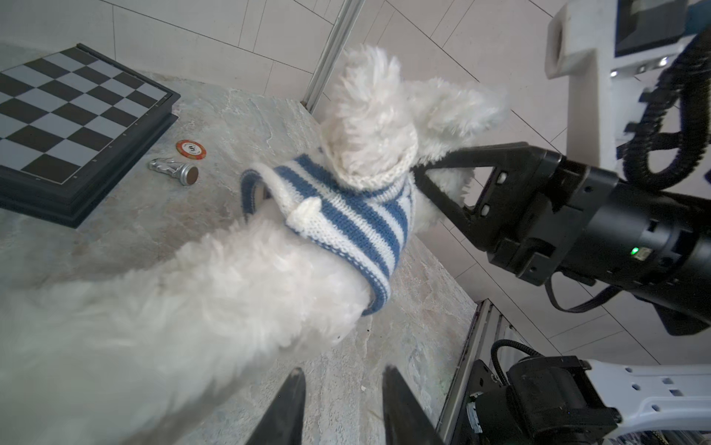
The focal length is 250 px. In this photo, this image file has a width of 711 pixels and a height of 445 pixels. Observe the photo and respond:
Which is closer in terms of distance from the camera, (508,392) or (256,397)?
(256,397)

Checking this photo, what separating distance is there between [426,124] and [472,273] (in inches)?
22.68

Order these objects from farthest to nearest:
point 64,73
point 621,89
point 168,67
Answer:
point 168,67 → point 64,73 → point 621,89

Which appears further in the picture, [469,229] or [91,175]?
[91,175]

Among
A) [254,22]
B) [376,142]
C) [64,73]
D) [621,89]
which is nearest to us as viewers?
[376,142]

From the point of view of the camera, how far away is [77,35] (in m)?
0.39

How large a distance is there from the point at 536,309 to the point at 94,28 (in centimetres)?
98.6

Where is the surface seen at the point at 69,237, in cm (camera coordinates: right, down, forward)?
(-26.5, 0.0, 24.0)

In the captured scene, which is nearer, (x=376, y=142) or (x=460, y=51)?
(x=376, y=142)

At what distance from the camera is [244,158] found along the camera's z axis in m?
0.45

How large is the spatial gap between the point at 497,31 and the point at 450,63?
9.2cm

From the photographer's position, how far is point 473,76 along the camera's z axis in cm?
53.8

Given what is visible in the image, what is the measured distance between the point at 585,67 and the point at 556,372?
29.9 cm

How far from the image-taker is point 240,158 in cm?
44.4

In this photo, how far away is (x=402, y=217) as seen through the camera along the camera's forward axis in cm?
14.8

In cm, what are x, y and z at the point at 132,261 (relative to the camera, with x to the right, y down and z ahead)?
(-21.8, 2.3, 25.6)

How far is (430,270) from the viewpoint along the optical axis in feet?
1.85

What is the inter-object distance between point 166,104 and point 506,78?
622mm

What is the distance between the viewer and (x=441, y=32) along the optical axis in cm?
55.0

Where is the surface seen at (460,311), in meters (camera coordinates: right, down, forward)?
(0.250, 0.150, 0.531)

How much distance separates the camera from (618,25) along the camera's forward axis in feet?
0.41

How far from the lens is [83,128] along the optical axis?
0.27 meters

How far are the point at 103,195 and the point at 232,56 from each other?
0.43m
